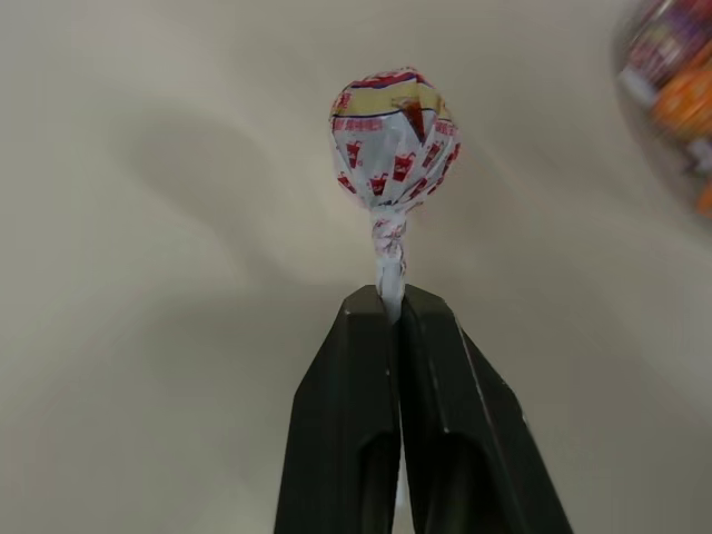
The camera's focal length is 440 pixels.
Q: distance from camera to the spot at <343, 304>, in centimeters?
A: 8.5
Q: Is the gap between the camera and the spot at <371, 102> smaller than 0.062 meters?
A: no
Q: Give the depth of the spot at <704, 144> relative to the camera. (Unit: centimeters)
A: 14.1
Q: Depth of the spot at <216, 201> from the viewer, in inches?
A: 4.7
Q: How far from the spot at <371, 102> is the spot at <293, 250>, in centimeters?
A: 4.7
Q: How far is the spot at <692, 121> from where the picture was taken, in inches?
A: 5.5
